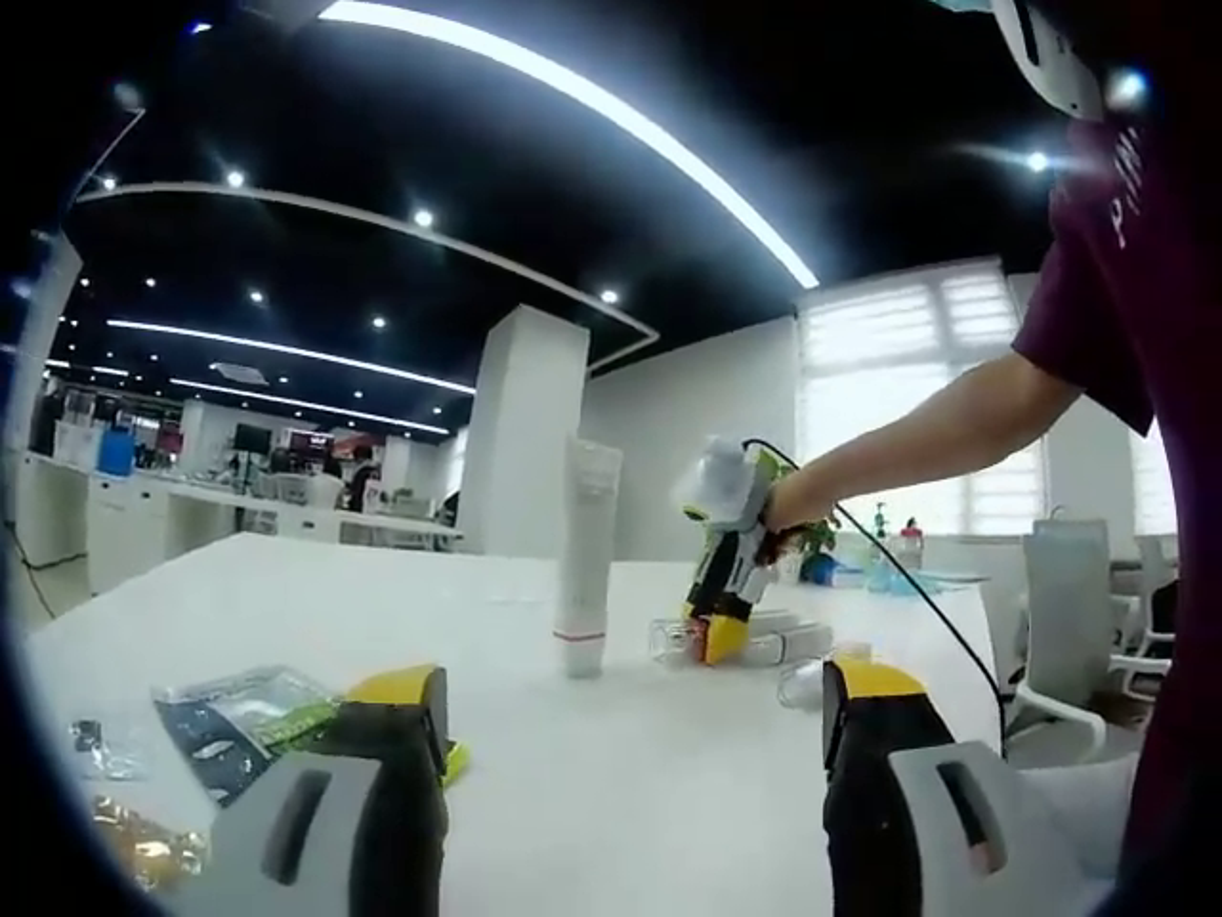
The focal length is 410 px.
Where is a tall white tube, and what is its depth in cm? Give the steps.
Pixel: (585, 554)
Edge pixels: (561, 557), (611, 560)
Size in the image = sqrt((611 - 561)**2 + (560 - 557)**2) = 50 px
Physical size ~ 3.9 cm
Distance = focal length * physical size / size in the image = 410 * 3.9 / 50 = 32.0 cm
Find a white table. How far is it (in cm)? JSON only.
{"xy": [573, 767], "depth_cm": 15.7}
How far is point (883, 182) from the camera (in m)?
1.525
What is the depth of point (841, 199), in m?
1.769
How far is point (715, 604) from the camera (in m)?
0.388
